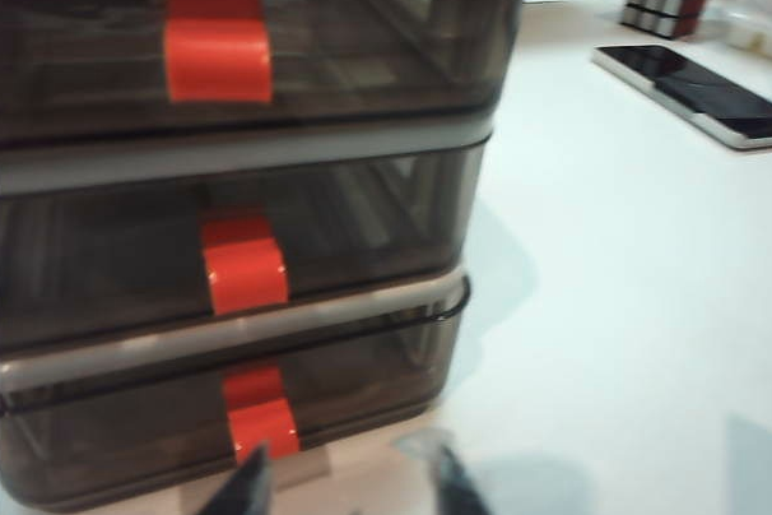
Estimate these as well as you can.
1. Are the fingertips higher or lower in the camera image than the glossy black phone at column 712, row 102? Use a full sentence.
The fingertips are lower in the camera image.
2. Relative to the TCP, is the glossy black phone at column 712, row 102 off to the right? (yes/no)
yes
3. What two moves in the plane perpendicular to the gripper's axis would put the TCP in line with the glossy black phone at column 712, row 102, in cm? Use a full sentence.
The sideways and vertical offset from the gripper's axis to the glossy black phone at column 712, row 102 is 22.5 centimetres to the right and 3.9 centimetres down.
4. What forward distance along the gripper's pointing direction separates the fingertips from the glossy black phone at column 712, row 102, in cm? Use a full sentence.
The forward offset of the glossy black phone at column 712, row 102 from the gripper's fingertips along the gripper's pointing direction is 35.4 centimetres.
